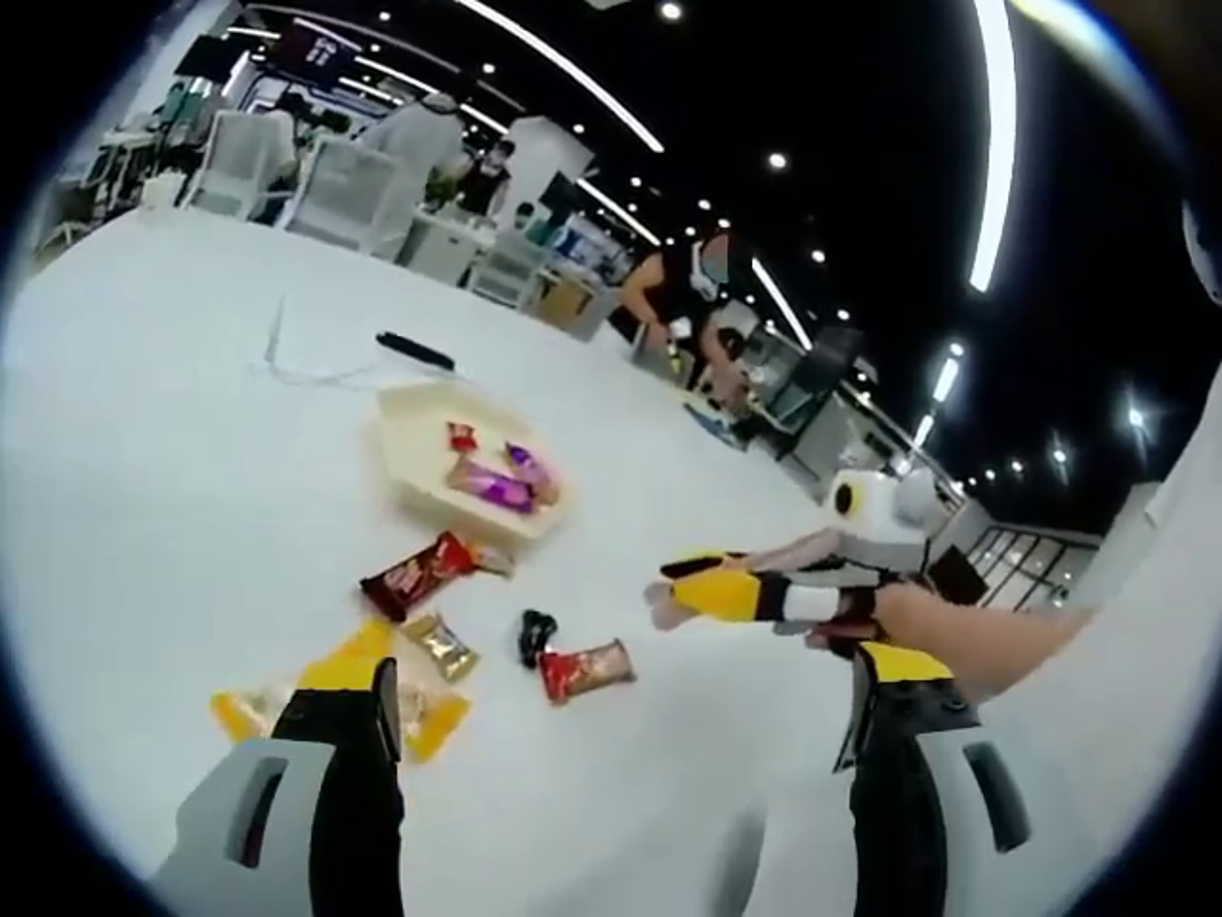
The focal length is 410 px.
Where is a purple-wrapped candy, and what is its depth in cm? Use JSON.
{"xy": [472, 478], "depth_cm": 33.4}
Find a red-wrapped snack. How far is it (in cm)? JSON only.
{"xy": [401, 587], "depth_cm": 21.2}
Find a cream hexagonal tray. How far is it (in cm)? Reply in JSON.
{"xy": [413, 411], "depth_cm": 36.5}
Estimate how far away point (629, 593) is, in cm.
37.0
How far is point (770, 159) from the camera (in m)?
2.982
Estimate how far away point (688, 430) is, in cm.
113.5
